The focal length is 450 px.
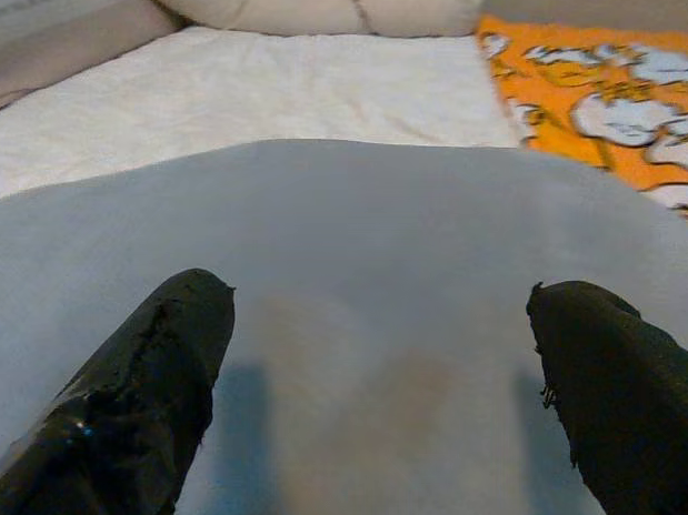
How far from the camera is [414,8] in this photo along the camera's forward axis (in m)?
0.937

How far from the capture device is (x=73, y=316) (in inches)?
5.78

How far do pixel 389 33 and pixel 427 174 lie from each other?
87.1 centimetres

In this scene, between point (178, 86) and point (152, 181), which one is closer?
point (152, 181)

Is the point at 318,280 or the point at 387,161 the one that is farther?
the point at 387,161

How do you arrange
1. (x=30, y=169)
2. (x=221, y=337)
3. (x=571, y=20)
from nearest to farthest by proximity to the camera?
1. (x=221, y=337)
2. (x=30, y=169)
3. (x=571, y=20)

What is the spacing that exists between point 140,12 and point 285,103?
49.3 centimetres

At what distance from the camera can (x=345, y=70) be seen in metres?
0.789

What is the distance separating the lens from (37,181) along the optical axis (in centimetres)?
50.3

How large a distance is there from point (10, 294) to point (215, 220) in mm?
74

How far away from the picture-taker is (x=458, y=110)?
64.9 cm

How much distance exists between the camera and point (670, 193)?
1.448 ft

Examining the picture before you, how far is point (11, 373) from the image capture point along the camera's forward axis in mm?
134

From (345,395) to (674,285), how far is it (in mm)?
129

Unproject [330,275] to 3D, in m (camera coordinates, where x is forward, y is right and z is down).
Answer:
(0.154, -0.005, 0.006)

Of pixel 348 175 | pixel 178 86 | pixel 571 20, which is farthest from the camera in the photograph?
pixel 571 20

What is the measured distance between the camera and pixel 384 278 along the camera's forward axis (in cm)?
15.5

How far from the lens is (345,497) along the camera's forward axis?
11.2 centimetres

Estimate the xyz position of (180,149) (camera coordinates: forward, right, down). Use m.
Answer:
(0.564, -0.204, -0.135)

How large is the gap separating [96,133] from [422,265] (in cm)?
58.9

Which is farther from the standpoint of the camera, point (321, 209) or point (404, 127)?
point (404, 127)

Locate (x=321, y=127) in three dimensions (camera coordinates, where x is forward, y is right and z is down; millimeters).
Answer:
(616, -30, -178)

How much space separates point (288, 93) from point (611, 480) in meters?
0.713
